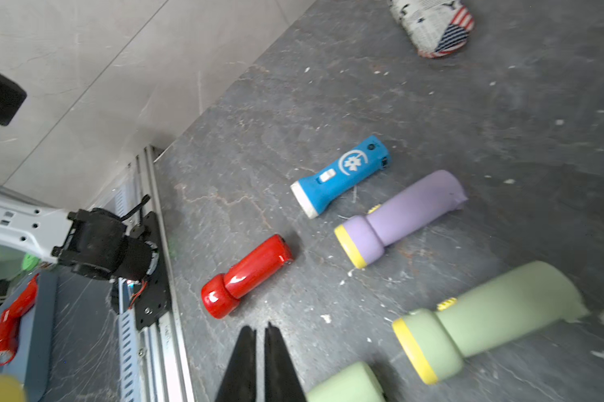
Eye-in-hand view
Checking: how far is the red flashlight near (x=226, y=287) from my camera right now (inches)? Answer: 13.4 in
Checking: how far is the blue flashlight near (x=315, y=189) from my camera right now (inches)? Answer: 12.6 in
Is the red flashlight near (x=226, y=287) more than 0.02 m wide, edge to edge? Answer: Yes
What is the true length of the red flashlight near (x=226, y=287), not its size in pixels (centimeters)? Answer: 12.5 cm
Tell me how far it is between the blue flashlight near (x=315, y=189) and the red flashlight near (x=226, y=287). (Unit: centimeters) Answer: 15.8 cm
